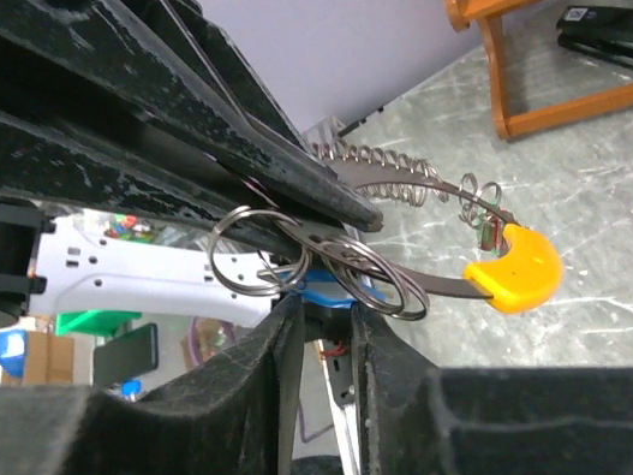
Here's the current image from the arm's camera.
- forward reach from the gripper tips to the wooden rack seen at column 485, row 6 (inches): 13.1
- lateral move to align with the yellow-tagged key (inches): right by 1.9
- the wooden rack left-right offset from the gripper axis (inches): right by 4.8
